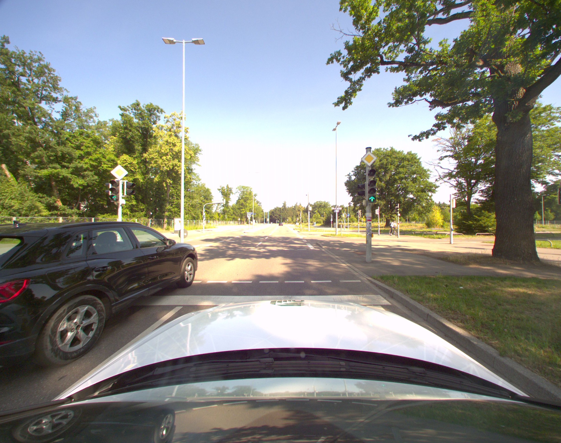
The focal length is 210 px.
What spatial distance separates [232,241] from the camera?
17836 millimetres

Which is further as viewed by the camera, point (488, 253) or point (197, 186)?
point (197, 186)

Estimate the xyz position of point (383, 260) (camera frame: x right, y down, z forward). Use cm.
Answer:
(374, 151, 793)

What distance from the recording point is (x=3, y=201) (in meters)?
18.0

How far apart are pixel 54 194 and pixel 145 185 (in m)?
12.6

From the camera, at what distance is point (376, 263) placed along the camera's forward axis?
748 centimetres

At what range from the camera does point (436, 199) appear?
46.5 meters

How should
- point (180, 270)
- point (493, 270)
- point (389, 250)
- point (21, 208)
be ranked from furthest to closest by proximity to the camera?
point (21, 208) → point (389, 250) → point (493, 270) → point (180, 270)

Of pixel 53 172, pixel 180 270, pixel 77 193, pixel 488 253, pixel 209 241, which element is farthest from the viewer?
pixel 77 193

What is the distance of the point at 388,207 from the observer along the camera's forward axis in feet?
170

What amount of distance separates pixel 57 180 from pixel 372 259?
1301 inches

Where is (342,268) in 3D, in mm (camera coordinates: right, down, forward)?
(1939, 1568, 6978)

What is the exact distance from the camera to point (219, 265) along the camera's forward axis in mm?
7428

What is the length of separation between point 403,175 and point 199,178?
4942 centimetres

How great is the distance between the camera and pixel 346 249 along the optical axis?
11.2m

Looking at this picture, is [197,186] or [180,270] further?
[197,186]

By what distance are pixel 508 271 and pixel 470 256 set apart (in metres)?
1.92

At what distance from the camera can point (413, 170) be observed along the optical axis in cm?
4753

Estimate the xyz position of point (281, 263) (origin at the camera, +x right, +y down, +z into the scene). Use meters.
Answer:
(-0.10, 1.58, 7.82)

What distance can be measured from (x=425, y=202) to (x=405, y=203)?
3.71 meters

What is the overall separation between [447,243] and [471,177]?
1247cm

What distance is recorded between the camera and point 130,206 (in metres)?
32.6

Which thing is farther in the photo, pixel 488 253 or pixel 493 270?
pixel 488 253
